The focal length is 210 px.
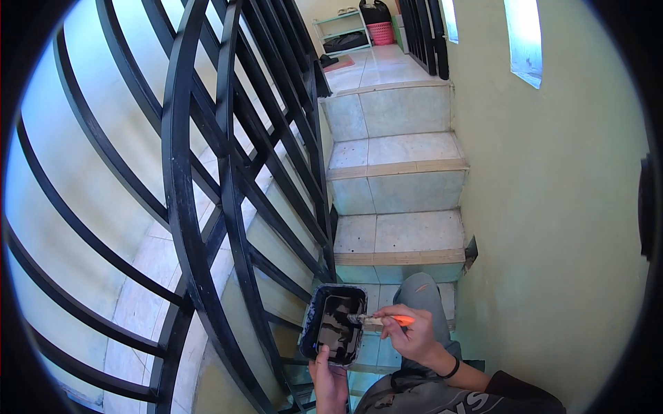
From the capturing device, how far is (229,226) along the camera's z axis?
37.8cm

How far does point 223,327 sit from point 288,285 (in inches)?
9.81

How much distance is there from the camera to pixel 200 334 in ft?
1.016

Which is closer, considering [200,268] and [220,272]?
[200,268]

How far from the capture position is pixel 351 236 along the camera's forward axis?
1003 millimetres

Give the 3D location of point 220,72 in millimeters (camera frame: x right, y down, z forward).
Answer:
(-226, -278, 326)

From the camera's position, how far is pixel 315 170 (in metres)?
0.733

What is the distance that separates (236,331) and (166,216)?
288 millimetres

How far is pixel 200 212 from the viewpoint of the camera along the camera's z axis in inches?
22.72

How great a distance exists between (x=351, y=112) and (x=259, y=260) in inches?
29.92

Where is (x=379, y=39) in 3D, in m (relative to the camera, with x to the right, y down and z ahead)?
(0.510, -1.785, 1.671)

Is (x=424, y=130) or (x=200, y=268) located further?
(x=424, y=130)

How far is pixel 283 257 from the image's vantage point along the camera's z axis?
0.588 meters

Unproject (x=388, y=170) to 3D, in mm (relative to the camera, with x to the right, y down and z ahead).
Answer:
(228, -149, 815)

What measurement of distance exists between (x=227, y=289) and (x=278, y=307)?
20.9 cm

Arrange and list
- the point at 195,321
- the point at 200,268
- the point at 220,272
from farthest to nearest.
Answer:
the point at 220,272 → the point at 195,321 → the point at 200,268

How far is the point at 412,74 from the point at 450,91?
0.725 ft

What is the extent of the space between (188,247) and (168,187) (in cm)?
9.4

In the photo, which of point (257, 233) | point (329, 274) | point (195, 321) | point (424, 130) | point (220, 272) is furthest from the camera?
point (424, 130)

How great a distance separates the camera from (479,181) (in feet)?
1.976

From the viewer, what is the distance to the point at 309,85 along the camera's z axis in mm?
693

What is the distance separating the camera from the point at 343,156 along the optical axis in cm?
96.0

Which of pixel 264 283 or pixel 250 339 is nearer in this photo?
pixel 250 339
